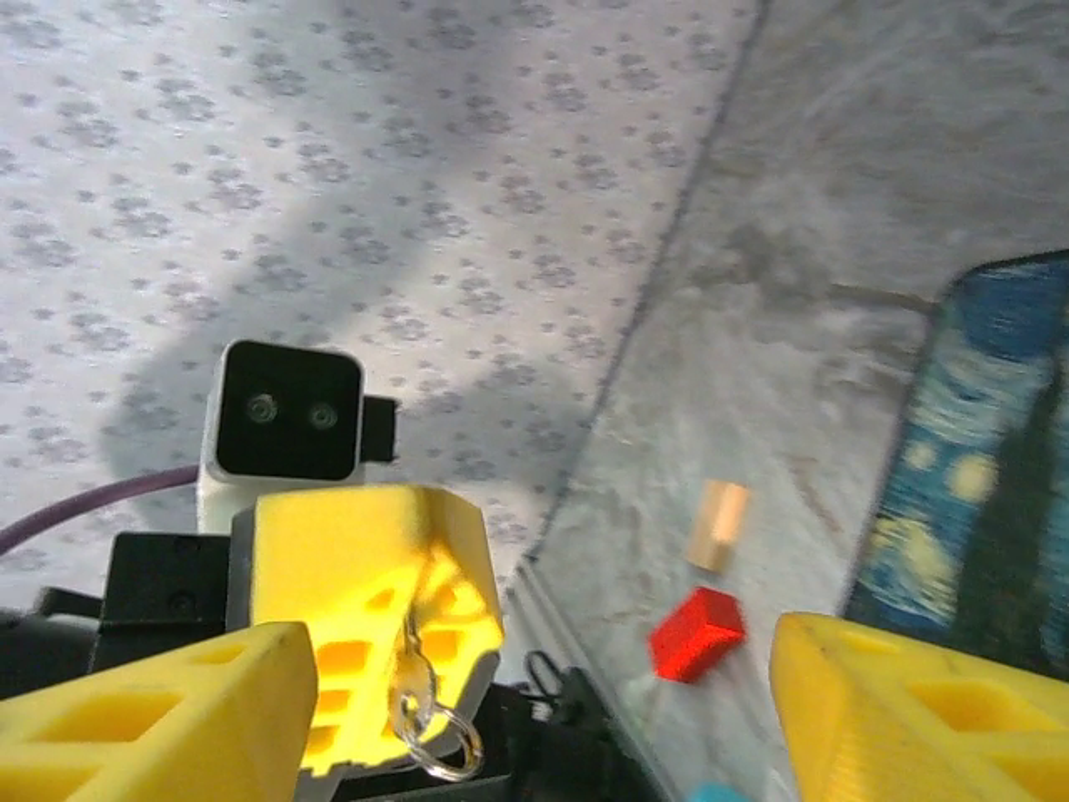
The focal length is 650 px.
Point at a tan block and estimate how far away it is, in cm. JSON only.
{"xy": [719, 523], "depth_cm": 43.3}
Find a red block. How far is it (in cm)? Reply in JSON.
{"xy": [695, 635], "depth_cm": 39.0}
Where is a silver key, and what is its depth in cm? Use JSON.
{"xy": [413, 669], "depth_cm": 12.3}
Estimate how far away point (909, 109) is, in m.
0.425
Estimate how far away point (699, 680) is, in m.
0.416
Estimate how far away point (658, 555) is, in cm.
50.7
